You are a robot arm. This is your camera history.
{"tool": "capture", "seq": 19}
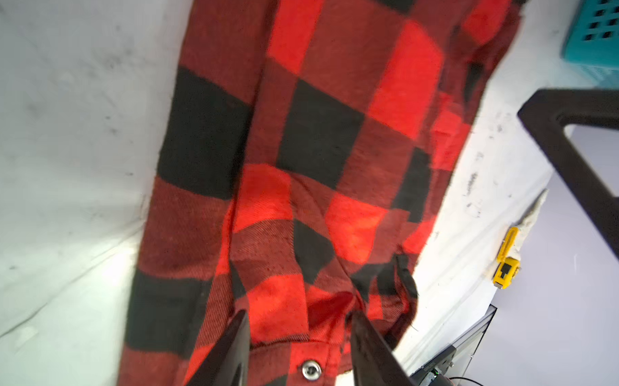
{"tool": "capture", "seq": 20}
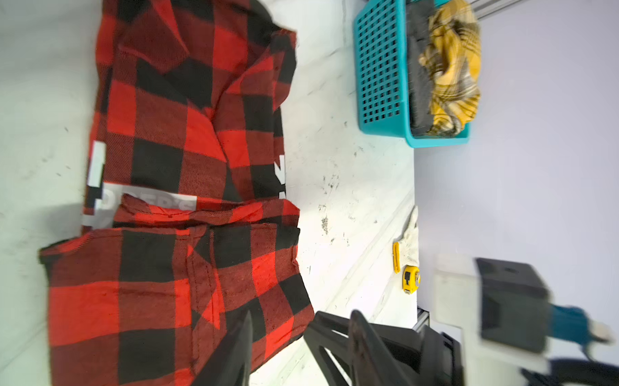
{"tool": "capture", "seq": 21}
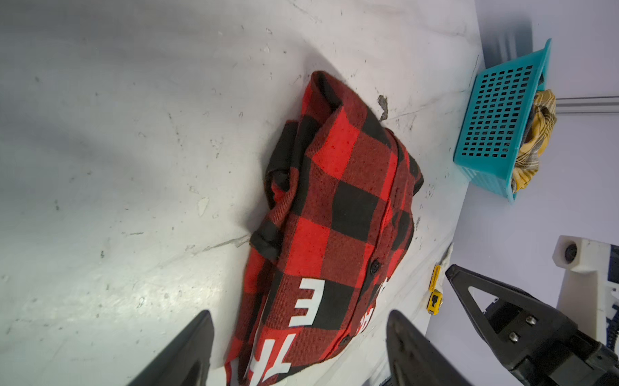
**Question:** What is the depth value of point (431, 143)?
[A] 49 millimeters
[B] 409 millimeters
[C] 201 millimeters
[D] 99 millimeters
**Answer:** [B] 409 millimeters

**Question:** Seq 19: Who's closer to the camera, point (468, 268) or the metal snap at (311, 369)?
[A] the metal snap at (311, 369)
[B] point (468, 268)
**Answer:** [A] the metal snap at (311, 369)

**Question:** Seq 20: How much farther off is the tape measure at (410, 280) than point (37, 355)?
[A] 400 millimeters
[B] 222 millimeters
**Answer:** [A] 400 millimeters

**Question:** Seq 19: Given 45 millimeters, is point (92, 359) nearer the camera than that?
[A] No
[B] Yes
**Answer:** [A] No

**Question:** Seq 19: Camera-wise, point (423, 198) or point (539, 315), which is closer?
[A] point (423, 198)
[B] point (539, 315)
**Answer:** [A] point (423, 198)

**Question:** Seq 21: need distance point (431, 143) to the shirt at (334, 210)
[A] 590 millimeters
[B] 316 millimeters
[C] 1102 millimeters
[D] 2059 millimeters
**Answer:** [B] 316 millimeters

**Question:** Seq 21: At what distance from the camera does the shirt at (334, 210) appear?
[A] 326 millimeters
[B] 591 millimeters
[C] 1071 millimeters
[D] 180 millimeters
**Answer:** [D] 180 millimeters

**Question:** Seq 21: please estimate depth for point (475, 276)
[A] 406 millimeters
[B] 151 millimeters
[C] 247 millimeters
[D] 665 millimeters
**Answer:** [C] 247 millimeters

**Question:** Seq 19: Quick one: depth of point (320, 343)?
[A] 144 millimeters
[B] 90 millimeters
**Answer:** [A] 144 millimeters

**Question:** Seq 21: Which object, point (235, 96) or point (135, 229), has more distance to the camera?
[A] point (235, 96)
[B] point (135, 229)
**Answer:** [A] point (235, 96)

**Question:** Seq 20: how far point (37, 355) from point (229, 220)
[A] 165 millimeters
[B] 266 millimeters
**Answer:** [A] 165 millimeters

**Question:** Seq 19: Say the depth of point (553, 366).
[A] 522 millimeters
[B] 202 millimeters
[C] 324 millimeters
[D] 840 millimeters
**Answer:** [A] 522 millimeters

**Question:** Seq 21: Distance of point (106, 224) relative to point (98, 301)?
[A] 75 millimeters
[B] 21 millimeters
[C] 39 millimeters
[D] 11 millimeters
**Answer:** [C] 39 millimeters

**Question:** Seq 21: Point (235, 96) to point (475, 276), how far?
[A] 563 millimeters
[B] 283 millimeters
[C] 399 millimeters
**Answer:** [B] 283 millimeters

